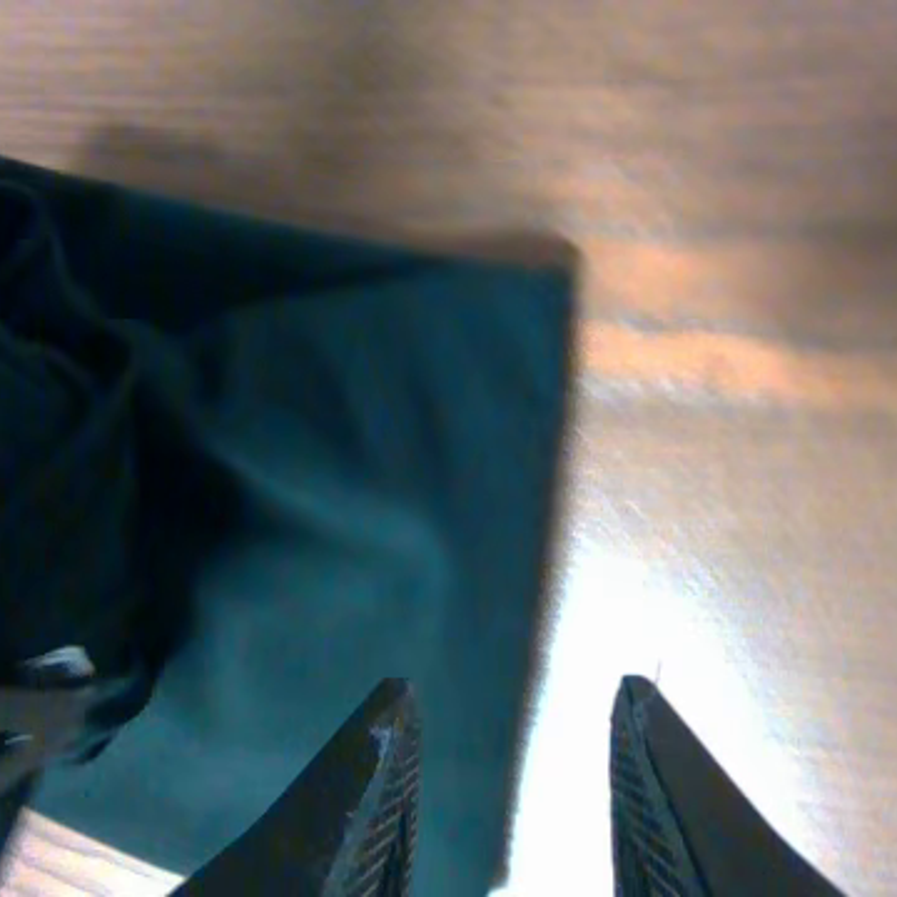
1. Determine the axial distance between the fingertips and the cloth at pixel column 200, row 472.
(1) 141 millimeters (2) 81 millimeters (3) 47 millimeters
(1)
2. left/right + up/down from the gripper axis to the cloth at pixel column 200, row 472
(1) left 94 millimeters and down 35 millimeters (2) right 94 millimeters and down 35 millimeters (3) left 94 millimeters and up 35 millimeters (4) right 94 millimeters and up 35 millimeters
(1)
